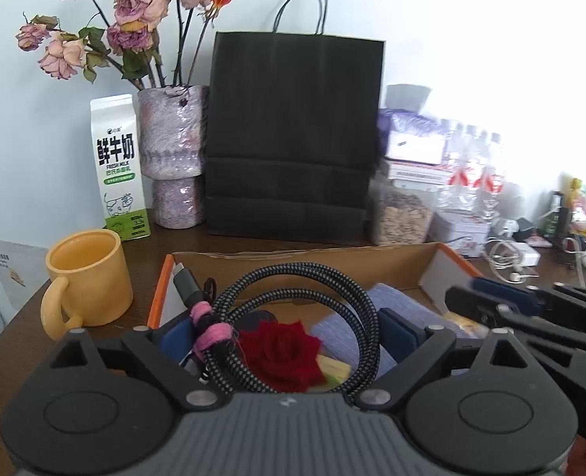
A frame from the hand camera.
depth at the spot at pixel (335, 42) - 14.1in
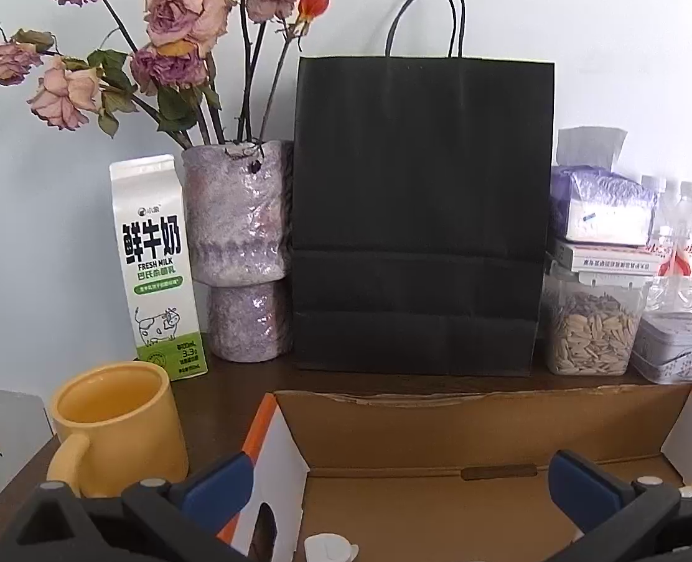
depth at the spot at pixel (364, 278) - 18.6in
